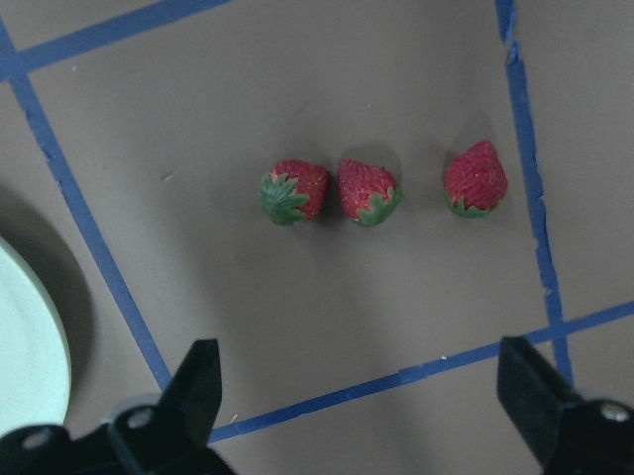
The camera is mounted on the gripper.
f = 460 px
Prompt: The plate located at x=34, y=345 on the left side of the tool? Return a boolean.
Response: true

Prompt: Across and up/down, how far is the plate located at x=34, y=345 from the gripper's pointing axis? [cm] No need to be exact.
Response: left 17 centimetres, then down 4 centimetres

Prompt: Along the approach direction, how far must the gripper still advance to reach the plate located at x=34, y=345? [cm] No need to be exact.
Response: roughly 8 centimetres

